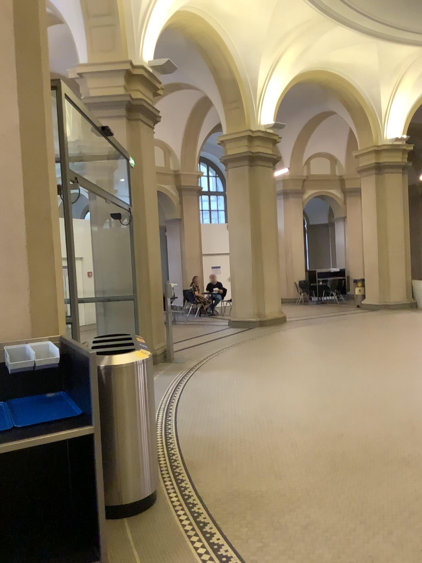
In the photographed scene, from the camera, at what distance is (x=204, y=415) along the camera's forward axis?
4.70m

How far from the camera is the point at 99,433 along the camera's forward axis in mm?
2227

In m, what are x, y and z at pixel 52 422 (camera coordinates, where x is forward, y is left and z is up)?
(2.17, 0.74, -0.67)

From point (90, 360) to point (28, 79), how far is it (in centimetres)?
191

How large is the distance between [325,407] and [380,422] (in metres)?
0.61

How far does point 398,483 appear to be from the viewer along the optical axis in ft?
10.4

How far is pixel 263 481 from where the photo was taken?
328cm

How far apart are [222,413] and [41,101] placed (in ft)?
10.8

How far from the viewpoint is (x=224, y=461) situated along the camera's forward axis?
11.9ft

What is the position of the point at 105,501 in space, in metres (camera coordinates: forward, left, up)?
(2.93, 0.67, -1.40)

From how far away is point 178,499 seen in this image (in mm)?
3098

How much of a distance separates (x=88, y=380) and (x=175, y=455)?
6.02 feet

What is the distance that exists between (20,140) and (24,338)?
121cm

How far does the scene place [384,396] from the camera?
4.98 metres

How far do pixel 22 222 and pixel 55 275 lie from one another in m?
0.45

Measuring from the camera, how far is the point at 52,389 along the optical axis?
2754mm

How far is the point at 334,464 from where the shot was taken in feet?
11.5

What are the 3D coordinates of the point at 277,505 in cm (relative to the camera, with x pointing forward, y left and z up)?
(295, -41, -144)
